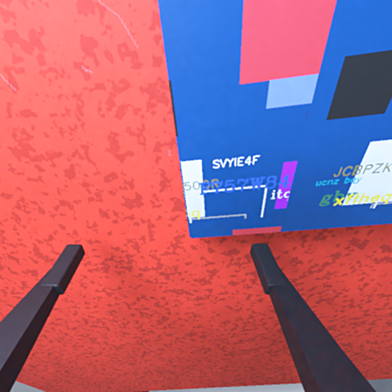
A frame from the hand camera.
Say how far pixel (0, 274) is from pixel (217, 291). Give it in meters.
About 0.189 m.
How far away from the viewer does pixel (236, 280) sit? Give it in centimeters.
Around 16.7 cm.
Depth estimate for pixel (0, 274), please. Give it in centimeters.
Its depth is about 15.0 cm.
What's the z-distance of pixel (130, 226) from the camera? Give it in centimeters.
Close to 12.6 cm.
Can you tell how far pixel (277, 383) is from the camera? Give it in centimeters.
It's roughly 36.0 cm from the lens.
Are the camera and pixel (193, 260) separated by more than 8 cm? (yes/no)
yes
